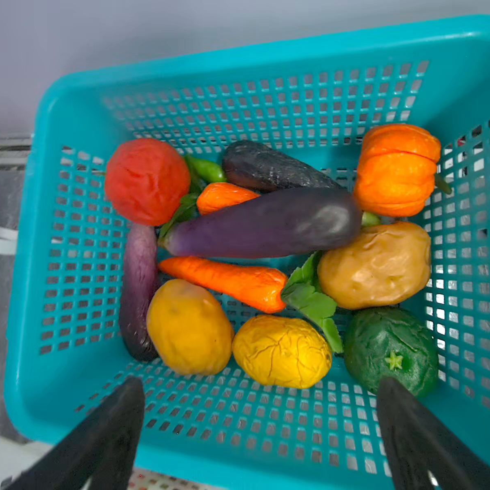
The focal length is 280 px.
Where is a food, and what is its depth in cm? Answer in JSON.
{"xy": [281, 351], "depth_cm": 20.9}
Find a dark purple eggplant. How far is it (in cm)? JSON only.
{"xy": [303, 220], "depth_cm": 20.1}
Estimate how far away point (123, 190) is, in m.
0.234
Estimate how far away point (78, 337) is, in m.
0.244
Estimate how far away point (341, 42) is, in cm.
17.6
